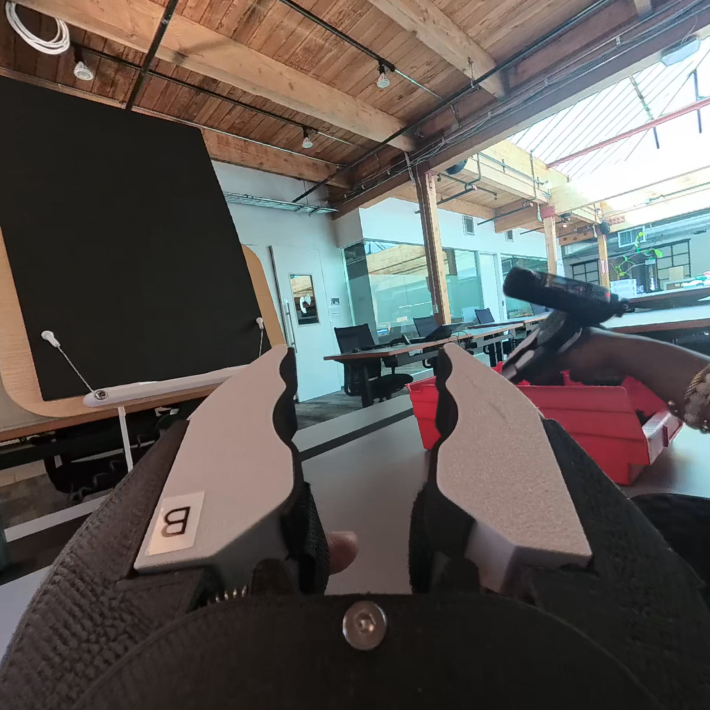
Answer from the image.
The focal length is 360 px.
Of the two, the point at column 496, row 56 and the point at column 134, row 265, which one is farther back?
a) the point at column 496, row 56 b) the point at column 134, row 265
a

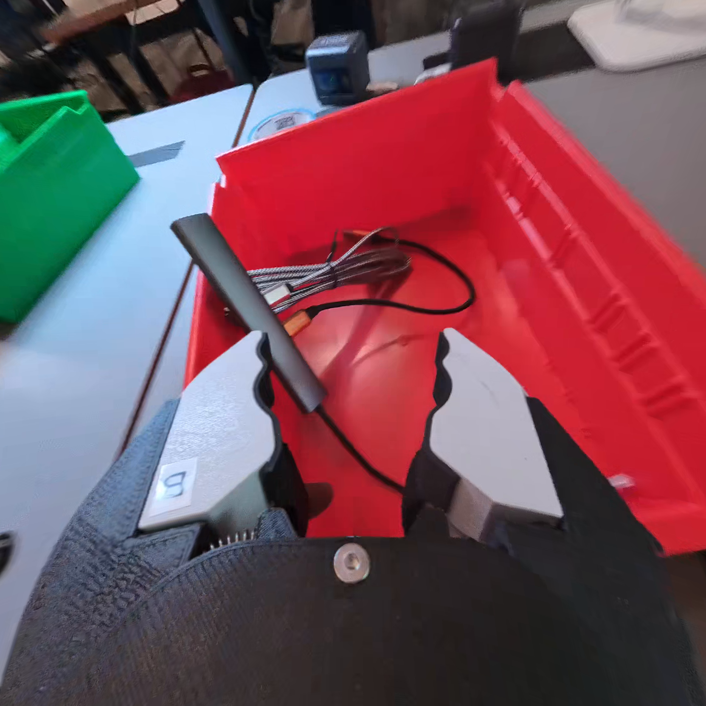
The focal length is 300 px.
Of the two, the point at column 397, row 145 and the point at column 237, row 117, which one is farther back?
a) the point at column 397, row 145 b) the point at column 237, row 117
b

